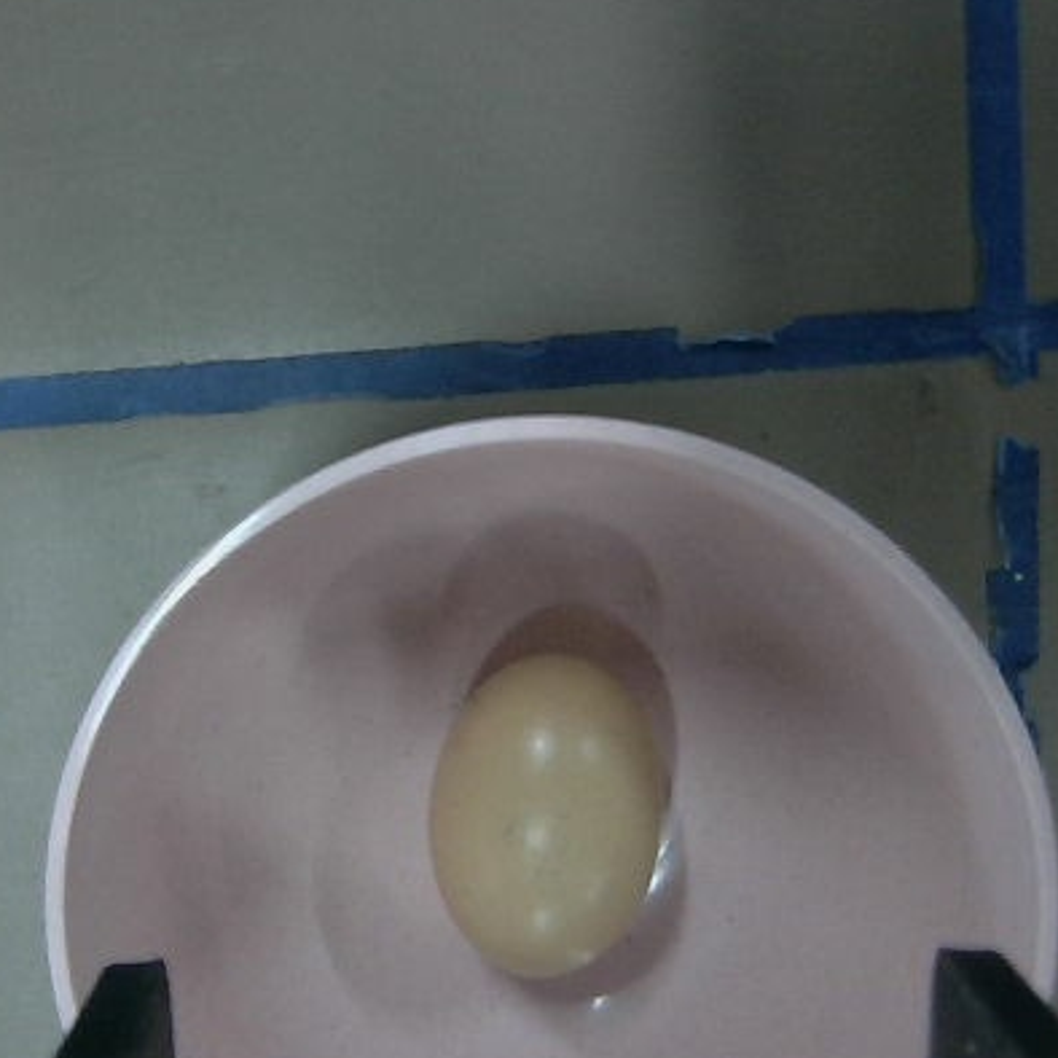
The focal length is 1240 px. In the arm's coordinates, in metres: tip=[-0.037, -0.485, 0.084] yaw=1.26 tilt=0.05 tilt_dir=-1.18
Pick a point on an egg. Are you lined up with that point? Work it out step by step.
Egg: pixel (554, 780)
Where the gripper would land: (529, 831)
Gap right in the image ≈ 0.005 m
Gap up in the image ≈ 0.009 m
Image right, in the arm's axes = (cos(yaw), sin(yaw)) = (cos(1.26), sin(1.26)) = (0.306, 0.952)
Image up, in the arm's axes = (-sin(yaw), cos(yaw)) = (-0.952, 0.306)
Move = gap right · image right + gap up · image up = 0.005 · (0.306, 0.952) + 0.009 · (-0.952, 0.306) = (-0.007, 0.008) m
Target = tip + move = (-0.037, -0.485) + (-0.007, 0.008) = (-0.044, -0.477) m
Length of the move = √((-0.007)² + 0.008²) = 0.011 m
Lined up (within 0.02 m)? 0.011 < 0.02, so yes
